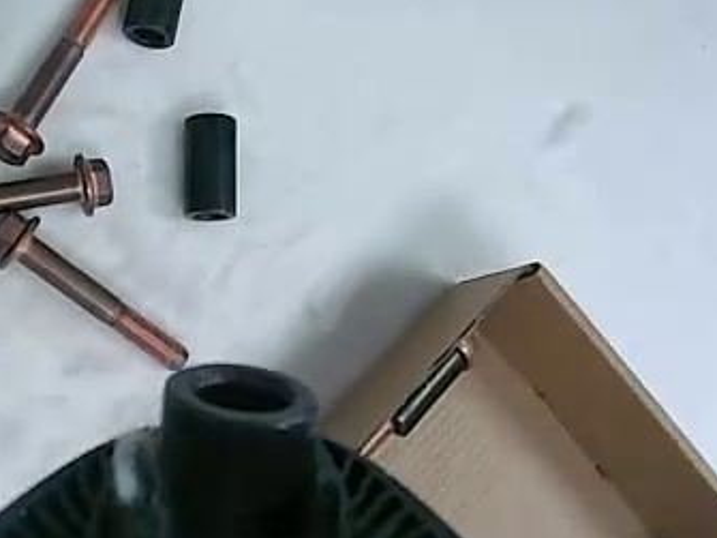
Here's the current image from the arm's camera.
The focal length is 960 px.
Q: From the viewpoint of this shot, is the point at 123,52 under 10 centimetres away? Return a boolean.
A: false
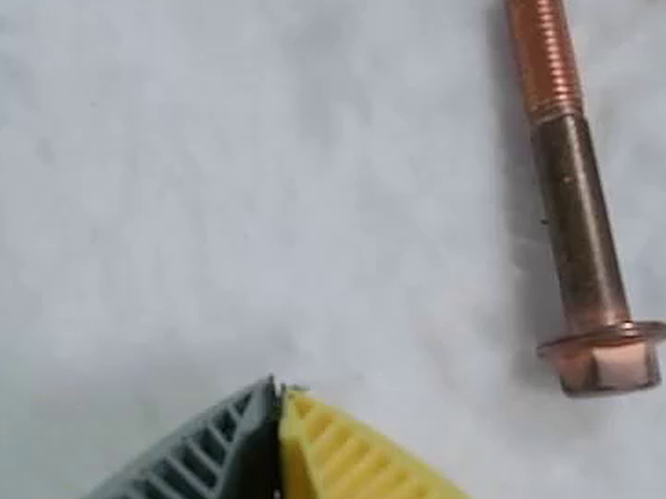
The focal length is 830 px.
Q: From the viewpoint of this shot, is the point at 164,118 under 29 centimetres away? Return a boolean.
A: true
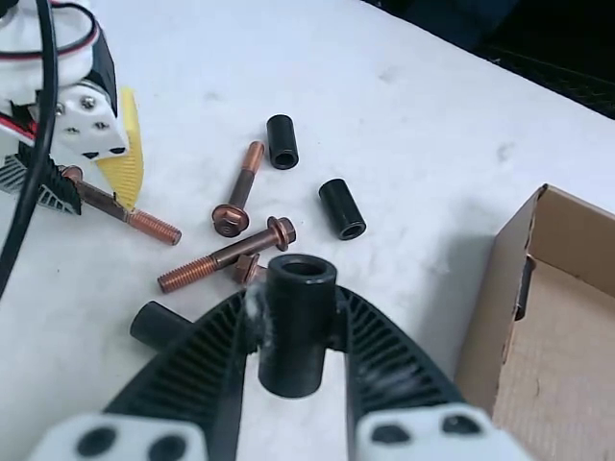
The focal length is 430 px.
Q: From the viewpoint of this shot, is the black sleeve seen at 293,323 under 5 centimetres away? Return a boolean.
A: false
